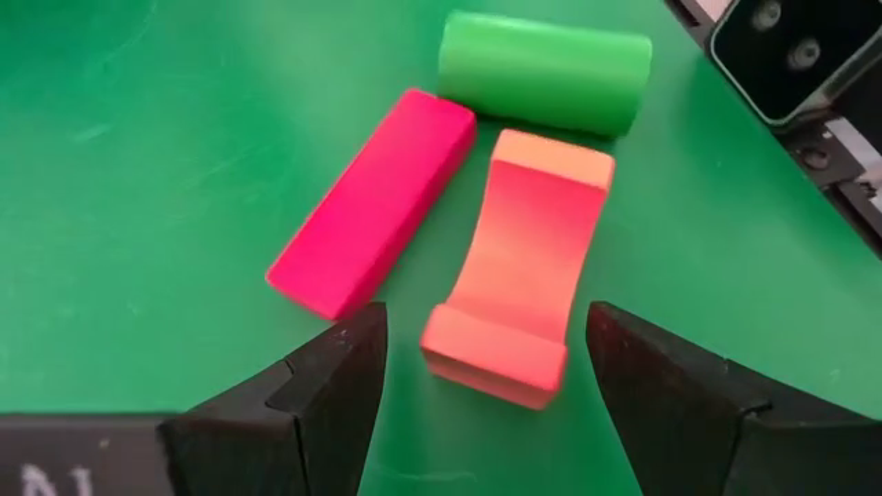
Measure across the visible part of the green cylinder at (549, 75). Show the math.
Actual span ≈ 5.9 cm
Opposite edges: (438, 60), (644, 88)
Apparent span = √((644 − 438)² + (88 − 60)²) = 208 px
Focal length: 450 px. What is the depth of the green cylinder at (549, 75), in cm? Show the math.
Depth = focal length × actual span ÷ apparent span = 450 × 5.9 ÷ 208 = 12.8 cm
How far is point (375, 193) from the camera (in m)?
0.125
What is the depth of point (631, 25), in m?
0.168
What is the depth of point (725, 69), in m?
0.147
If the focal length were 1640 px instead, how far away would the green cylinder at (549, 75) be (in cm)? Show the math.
Depth = focal length × actual span ÷ apparent span = 1640 × 5.9 ÷ 208 = 46.5 cm
